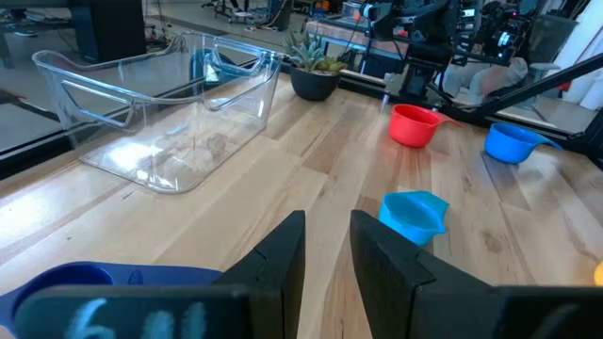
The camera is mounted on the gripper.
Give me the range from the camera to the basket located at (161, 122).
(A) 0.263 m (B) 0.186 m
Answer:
(A) 0.263 m
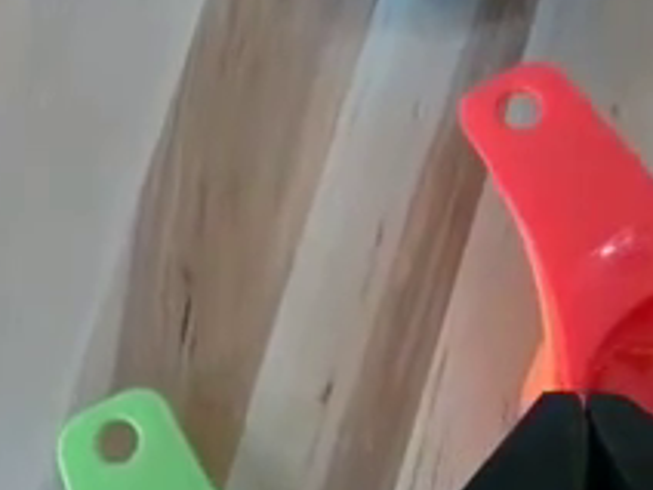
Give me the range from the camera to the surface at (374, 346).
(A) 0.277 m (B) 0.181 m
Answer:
(A) 0.277 m
